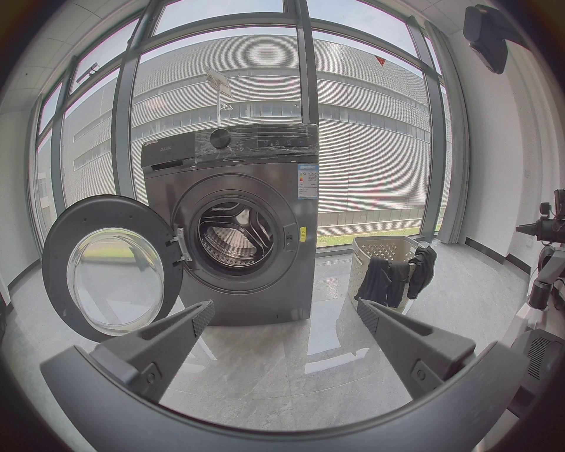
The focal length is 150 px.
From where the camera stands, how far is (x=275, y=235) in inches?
20.40

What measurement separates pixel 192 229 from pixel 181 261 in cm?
12.1

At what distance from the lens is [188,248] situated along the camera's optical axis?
1.635 ft

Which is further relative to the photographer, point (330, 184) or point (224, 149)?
point (330, 184)

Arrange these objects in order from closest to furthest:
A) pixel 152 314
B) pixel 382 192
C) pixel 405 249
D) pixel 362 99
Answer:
pixel 152 314, pixel 405 249, pixel 362 99, pixel 382 192

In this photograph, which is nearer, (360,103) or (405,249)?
(405,249)

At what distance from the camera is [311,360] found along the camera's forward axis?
494 millimetres

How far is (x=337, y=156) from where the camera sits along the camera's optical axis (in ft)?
3.54

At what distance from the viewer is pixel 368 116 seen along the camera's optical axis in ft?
3.23

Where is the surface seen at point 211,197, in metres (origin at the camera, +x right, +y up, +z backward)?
(-0.223, 0.090, -0.454)

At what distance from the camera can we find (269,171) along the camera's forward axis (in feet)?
1.44

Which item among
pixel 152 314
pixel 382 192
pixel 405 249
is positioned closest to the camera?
pixel 152 314

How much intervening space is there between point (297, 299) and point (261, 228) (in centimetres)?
35.1

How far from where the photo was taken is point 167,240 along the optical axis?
41.6 centimetres

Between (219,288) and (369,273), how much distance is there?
0.61m

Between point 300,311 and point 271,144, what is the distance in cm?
69.0

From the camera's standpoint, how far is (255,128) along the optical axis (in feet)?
1.31

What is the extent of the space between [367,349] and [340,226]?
96.0 centimetres

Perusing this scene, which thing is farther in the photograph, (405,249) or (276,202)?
(405,249)

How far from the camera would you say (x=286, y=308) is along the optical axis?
0.63 m

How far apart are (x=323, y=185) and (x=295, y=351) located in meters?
1.08

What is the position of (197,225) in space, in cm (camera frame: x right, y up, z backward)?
(-28.9, 0.0, -48.6)

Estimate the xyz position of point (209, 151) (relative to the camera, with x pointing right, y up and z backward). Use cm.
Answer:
(-21.2, 21.7, -39.2)
